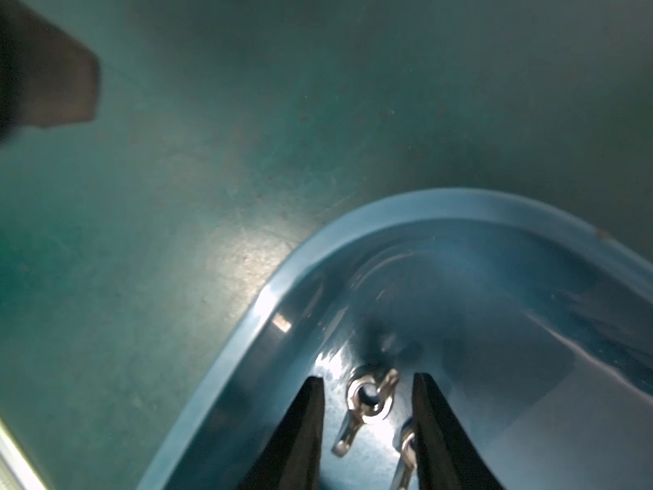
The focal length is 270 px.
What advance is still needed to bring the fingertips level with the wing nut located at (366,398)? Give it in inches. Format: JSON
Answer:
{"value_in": 0.8}
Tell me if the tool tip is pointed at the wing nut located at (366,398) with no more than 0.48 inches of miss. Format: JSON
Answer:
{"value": false}
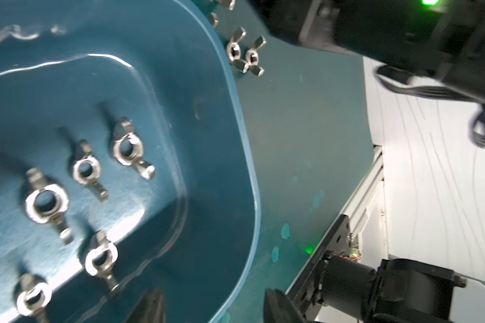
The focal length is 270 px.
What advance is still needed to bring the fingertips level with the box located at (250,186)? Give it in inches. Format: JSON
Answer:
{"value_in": 3.0}
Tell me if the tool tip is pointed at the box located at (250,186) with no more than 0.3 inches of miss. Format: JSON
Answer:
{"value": false}
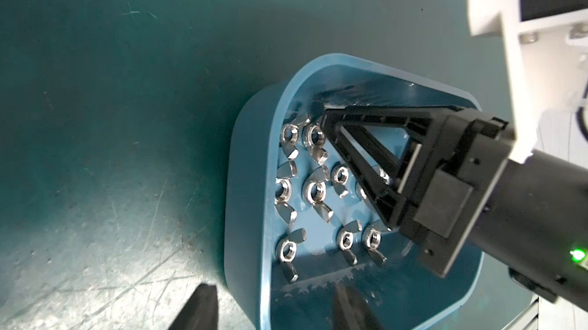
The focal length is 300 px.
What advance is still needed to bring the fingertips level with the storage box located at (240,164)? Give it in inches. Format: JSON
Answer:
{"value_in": 2.9}
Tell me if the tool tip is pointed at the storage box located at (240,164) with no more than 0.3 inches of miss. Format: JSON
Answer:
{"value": false}
